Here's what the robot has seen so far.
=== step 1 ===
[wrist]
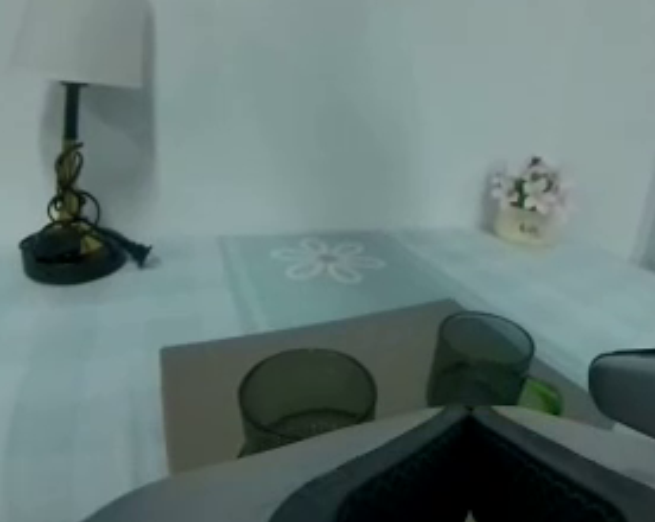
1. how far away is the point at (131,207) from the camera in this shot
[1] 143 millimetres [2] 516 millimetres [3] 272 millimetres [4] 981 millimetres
2
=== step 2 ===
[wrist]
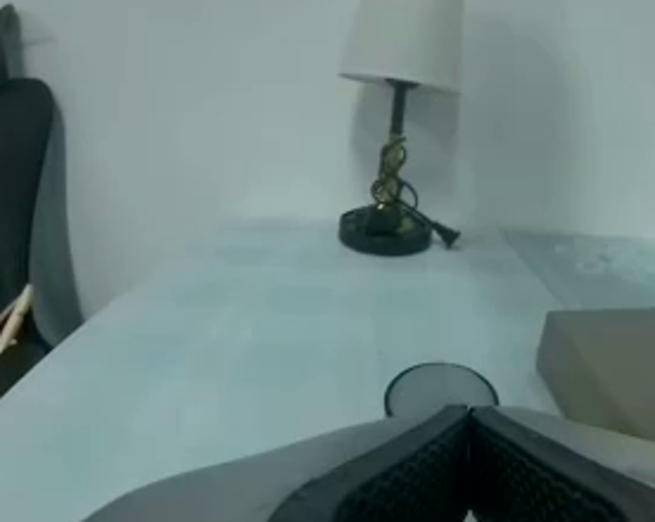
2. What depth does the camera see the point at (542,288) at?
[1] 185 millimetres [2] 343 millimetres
2
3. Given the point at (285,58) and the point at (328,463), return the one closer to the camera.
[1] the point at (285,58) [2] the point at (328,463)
2
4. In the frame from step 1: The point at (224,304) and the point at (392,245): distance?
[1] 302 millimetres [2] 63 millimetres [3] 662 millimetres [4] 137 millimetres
1
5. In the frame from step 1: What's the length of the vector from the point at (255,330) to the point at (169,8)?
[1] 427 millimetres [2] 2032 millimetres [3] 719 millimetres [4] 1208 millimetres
1
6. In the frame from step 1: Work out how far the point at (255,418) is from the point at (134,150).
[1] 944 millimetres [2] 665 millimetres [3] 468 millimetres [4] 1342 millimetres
3
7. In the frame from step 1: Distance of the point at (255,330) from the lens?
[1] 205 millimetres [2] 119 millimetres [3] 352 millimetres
3
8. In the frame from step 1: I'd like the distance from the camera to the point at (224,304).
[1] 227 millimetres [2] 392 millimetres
2
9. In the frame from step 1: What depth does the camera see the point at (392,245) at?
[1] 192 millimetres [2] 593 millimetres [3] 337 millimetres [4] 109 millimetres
2
